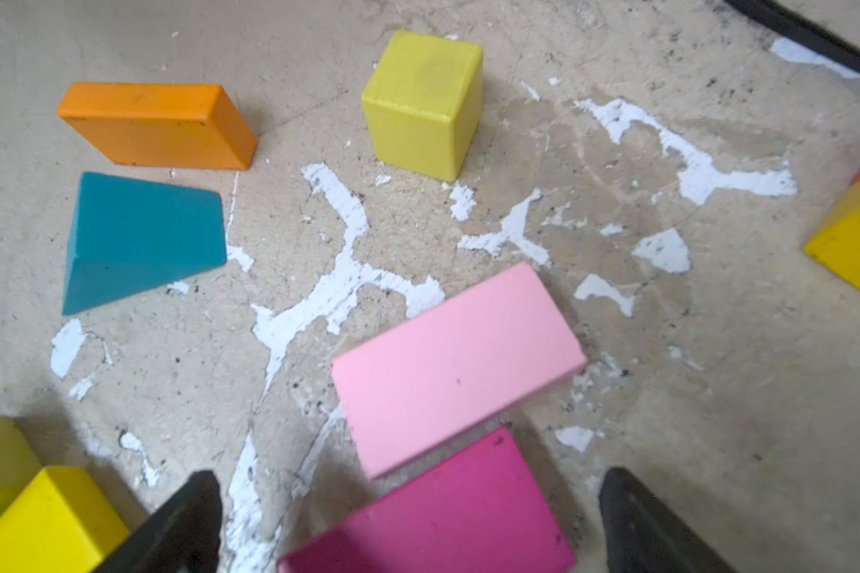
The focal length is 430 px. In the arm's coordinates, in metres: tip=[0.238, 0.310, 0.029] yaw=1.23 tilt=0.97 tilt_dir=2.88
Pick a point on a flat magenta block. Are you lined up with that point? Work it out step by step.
Flat magenta block: at (426, 539)
Going straight down, the gripper lands at: (405, 496)
Gap right in the picture ~ 0.004 m
Gap up in the picture ~ -0.008 m
Picture right, in the arm's axes = (cos(yaw), sin(yaw)) = (cos(1.23), sin(1.23)) = (0.334, 0.942)
Picture up, in the arm's axes = (-sin(yaw), cos(yaw)) = (-0.942, 0.334)
Move = gap right * picture right + gap up * picture up = 0.004 * (0.334, 0.942) + (-0.008) * (-0.942, 0.334) = (0.009, 0.001) m
Goal = tip + move = (0.238, 0.310) + (0.009, 0.001) = (0.247, 0.311) m
Length of the move = sqrt(0.009**2 + 0.001**2) = 0.009 m
Lined up (within 0.02 m)? 0.009 < 0.02, so yes
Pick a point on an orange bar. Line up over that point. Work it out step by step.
Orange bar: at (158, 123)
Going straight down, the gripper lands at: (405, 496)
Gap right in the picture ~ -0.079 m
Gap up in the picture ~ 0.101 m
Picture right, in the arm's axes = (cos(yaw), sin(yaw)) = (cos(1.23), sin(1.23)) = (0.334, 0.942)
Picture up, in the arm's axes = (-sin(yaw), cos(yaw)) = (-0.942, 0.334)
Move = gap right * picture right + gap up * picture up = -0.079 * (0.334, 0.942) + 0.101 * (-0.942, 0.334) = (-0.122, -0.041) m
Goal = tip + move = (0.238, 0.310) + (-0.122, -0.041) = (0.116, 0.269) m
Length of the move = sqrt((-0.122)**2 + (-0.041)**2) = 0.129 m
Lined up before moving (within 0.02 m)? 0.129 >= 0.02, so no
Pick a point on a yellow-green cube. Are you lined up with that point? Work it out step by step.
Yellow-green cube: at (422, 102)
Going straight down, the gripper lands at: (405, 496)
Gap right in the picture ~ 0.007 m
Gap up in the picture ~ 0.095 m
Picture right, in the arm's axes = (cos(yaw), sin(yaw)) = (cos(1.23), sin(1.23)) = (0.334, 0.942)
Picture up, in the arm's axes = (-sin(yaw), cos(yaw)) = (-0.942, 0.334)
Move = gap right * picture right + gap up * picture up = 0.007 * (0.334, 0.942) + 0.095 * (-0.942, 0.334) = (-0.087, 0.038) m
Goal = tip + move = (0.238, 0.310) + (-0.087, 0.038) = (0.151, 0.348) m
Length of the move = sqrt((-0.087)**2 + 0.038**2) = 0.095 m
Lined up (within 0.02 m)? 0.095 >= 0.02, so no
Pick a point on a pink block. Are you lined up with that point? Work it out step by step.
Pink block: at (452, 365)
Going straight down, the gripper lands at: (405, 496)
Gap right in the picture ~ 0.011 m
Gap up in the picture ~ 0.027 m
Picture right, in the arm's axes = (cos(yaw), sin(yaw)) = (cos(1.23), sin(1.23)) = (0.334, 0.942)
Picture up, in the arm's axes = (-sin(yaw), cos(yaw)) = (-0.942, 0.334)
Move = gap right * picture right + gap up * picture up = 0.011 * (0.334, 0.942) + 0.027 * (-0.942, 0.334) = (-0.022, 0.019) m
Goal = tip + move = (0.238, 0.310) + (-0.022, 0.019) = (0.216, 0.329) m
Length of the move = sqrt((-0.022)**2 + 0.019**2) = 0.029 m
Lined up (within 0.02 m)? 0.029 >= 0.02, so no
